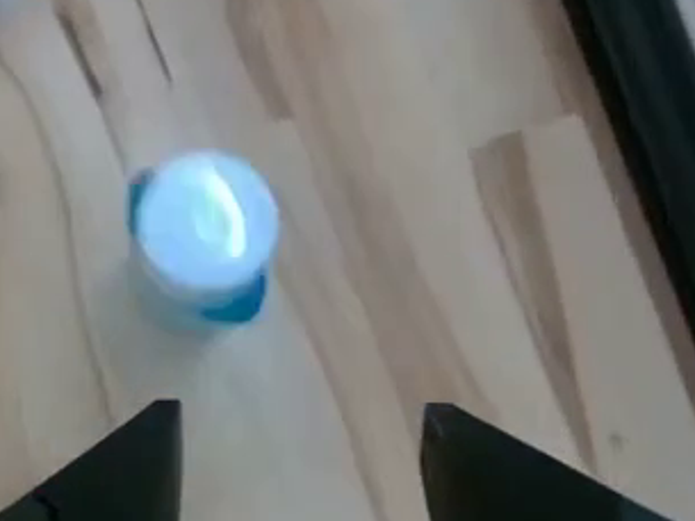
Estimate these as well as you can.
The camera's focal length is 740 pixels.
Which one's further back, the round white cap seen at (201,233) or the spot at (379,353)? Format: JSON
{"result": "spot at (379,353)"}
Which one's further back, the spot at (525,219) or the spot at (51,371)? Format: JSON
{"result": "spot at (525,219)"}
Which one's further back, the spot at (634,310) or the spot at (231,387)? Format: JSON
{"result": "spot at (634,310)"}
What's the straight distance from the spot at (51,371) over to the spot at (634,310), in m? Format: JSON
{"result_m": 0.171}
